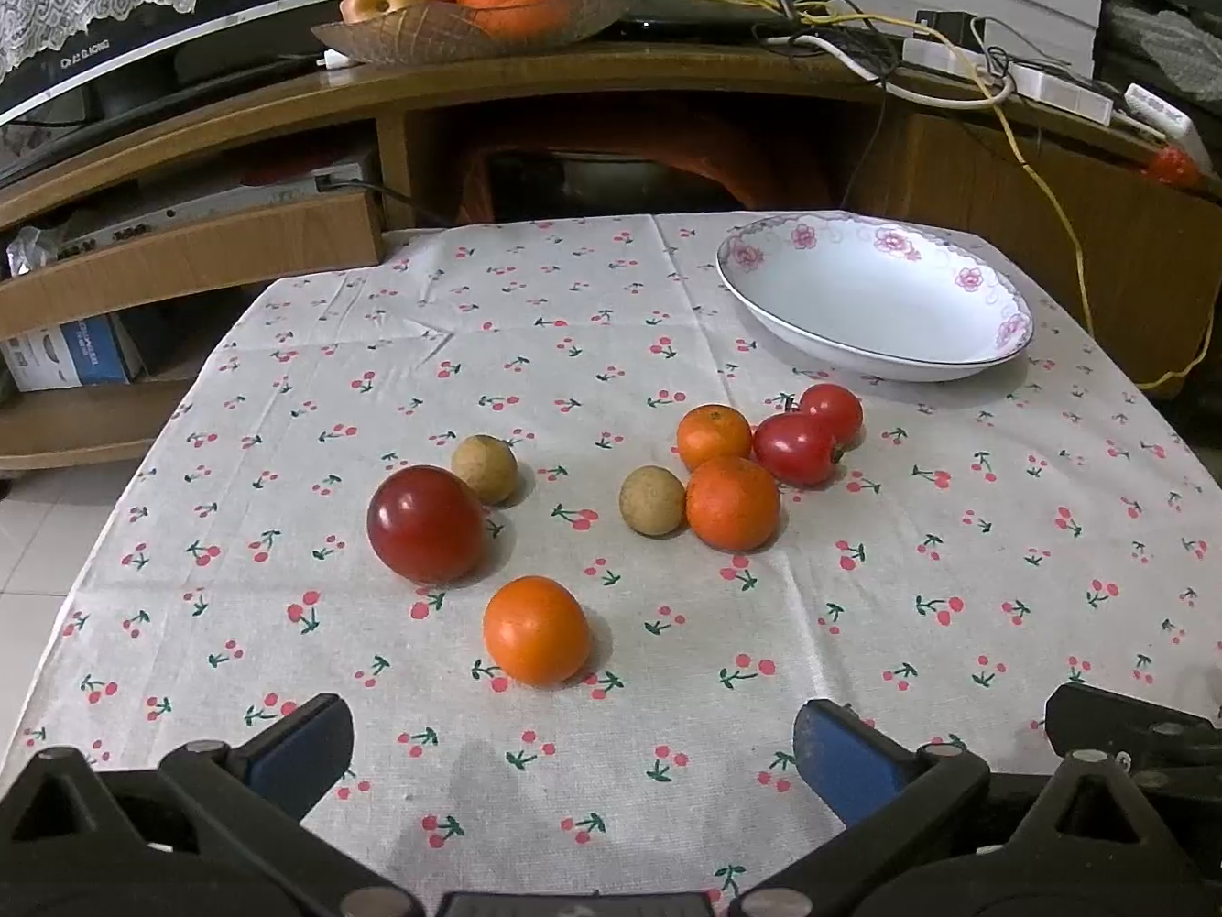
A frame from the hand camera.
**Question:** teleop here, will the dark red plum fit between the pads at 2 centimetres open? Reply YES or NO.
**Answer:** NO

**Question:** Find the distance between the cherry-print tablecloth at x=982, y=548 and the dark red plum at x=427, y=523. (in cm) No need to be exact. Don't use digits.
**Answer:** twenty-two centimetres

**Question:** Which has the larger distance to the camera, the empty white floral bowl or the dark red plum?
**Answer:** the empty white floral bowl

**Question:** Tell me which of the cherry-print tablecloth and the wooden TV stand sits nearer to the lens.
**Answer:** the cherry-print tablecloth

